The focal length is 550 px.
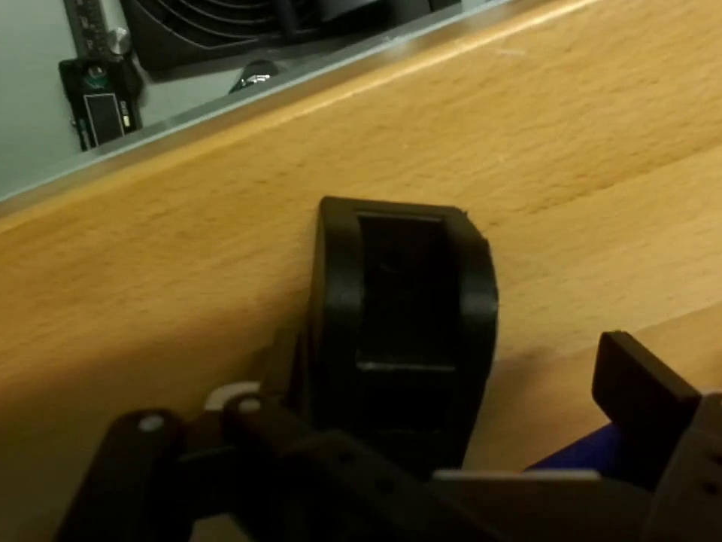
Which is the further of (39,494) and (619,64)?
(39,494)

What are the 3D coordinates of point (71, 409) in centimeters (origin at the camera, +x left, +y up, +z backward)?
(9.9, -4.7, -18.5)

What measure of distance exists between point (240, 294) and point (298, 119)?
5.8cm

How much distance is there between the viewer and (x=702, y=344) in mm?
207

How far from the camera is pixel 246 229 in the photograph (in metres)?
0.164

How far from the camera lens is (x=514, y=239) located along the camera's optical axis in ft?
0.583

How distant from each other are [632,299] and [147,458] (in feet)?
0.544

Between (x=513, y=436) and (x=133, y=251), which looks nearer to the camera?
(x=133, y=251)

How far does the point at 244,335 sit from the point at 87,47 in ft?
0.601

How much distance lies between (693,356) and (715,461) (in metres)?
0.134

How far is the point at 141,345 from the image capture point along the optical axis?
0.177 metres

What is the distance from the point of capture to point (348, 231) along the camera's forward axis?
0.150m

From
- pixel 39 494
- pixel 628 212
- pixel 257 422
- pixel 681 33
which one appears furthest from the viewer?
pixel 39 494

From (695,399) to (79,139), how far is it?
0.296m

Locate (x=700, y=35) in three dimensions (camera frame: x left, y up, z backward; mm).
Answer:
(-94, 66, -156)

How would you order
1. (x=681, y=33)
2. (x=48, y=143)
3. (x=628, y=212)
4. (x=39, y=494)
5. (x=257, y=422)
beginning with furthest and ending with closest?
(x=48, y=143)
(x=39, y=494)
(x=628, y=212)
(x=681, y=33)
(x=257, y=422)

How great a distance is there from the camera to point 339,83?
0.507 feet

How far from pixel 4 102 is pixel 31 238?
0.167m

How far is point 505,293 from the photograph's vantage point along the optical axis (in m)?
0.186

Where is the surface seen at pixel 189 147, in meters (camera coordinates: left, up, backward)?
(0.048, 0.035, -0.154)

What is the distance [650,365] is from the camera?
5.35 inches

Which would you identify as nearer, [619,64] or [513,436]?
[619,64]

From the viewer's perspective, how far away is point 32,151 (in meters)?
0.291
